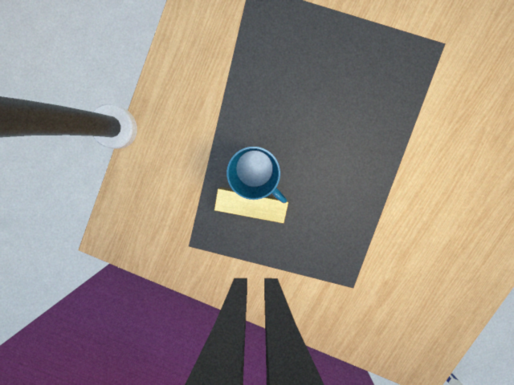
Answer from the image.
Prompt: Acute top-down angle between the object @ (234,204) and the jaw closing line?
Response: 10 deg

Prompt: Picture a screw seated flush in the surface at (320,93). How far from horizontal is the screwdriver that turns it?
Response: 90 deg

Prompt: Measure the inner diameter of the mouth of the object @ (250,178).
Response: 85 mm

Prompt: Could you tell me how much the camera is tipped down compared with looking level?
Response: 80 deg

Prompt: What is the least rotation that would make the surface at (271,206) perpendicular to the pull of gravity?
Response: 0 deg

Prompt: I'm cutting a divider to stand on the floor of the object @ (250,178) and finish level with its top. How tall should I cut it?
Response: 117 mm

